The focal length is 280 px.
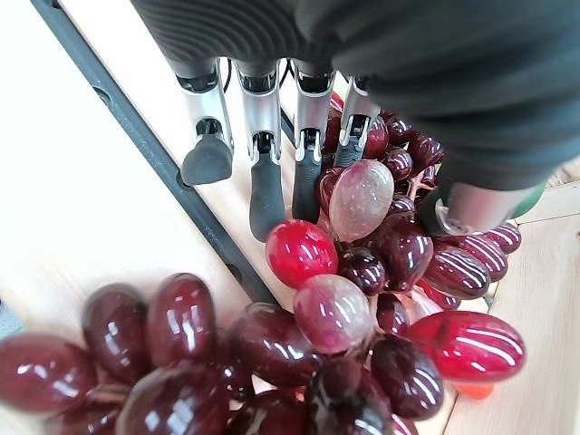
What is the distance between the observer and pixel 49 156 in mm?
107

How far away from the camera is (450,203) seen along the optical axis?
77mm

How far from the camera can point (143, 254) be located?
116 millimetres

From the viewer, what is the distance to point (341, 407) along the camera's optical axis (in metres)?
0.069

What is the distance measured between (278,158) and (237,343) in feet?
0.297

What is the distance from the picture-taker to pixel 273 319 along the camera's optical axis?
3.56 inches

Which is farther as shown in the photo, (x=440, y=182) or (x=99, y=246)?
(x=99, y=246)

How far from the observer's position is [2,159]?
9.8 cm

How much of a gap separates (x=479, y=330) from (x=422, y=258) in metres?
0.035

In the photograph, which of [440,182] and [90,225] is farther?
[90,225]

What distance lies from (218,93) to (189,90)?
0.011 metres

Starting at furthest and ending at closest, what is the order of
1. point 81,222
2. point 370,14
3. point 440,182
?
point 81,222
point 440,182
point 370,14

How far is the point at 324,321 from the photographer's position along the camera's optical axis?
80 mm

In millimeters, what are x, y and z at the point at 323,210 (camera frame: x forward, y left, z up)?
(144, -14, 12)

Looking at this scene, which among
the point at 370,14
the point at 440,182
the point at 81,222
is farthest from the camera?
the point at 81,222

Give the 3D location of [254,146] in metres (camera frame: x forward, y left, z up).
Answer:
(0.137, 0.020, 0.042)

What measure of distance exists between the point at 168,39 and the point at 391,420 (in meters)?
0.113

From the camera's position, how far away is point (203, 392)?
70mm

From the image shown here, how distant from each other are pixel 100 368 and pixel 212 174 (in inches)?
2.82

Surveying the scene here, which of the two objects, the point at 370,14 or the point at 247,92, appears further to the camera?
the point at 247,92

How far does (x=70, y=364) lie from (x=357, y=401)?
3.00 inches

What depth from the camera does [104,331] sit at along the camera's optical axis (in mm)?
83

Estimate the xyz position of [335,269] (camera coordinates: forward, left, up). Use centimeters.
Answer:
(9.9, -1.4, -1.3)
